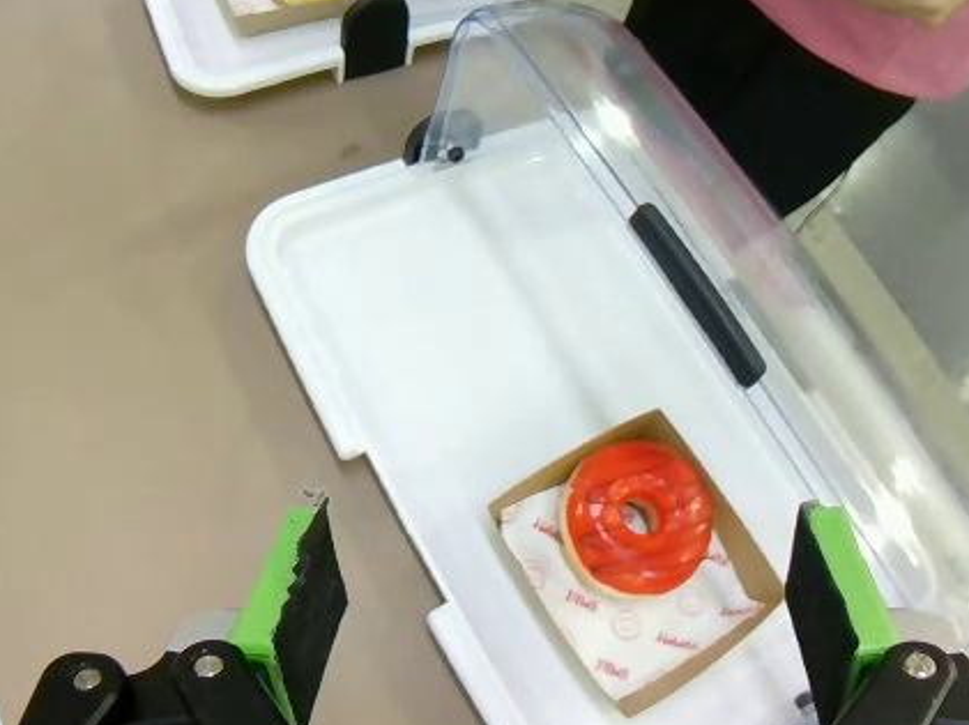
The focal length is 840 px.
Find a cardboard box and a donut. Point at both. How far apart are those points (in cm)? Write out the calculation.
Cardboard box: pixel (763, 585), depth ~ 47.5 cm
Donut: pixel (634, 477), depth ~ 47.4 cm
Gap in the image plane ~ 10.7 cm
Depth gap = 47.5 - 47.4 = 0.1 cm
Straight-line distance = sqrt(gap in the image plane**2 + depth gap**2) = sqrt(10.7**2 + 0.1**2) = 10.7 cm
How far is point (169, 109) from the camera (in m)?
0.574
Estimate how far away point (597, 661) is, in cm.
44.6
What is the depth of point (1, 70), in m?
0.557
